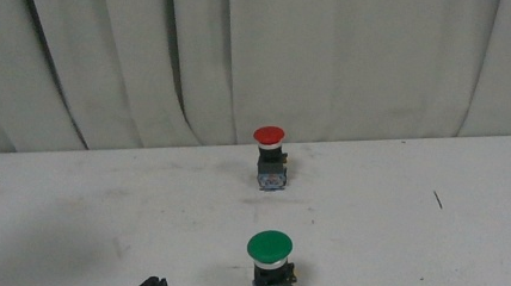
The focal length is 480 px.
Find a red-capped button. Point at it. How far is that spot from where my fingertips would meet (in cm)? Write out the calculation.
Where the fingertips would meet: at (340, 278), depth ≈ 10.0 cm
Red-capped button: at (269, 136), depth ≈ 58.5 cm
Ahead = object depth - fingertip depth = 58.5 - 10.0 = 48.5 cm
Right of the fingertips ≈ -4.9 cm
Down from the fingertips ≈ -6.7 cm
Straight-line distance = √(ahead² + right² + down²) = √(48.5² + (-4.9)² + (-6.7)²) = 49.2 cm
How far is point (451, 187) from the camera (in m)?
0.607
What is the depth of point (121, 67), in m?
0.631
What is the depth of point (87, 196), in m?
0.616
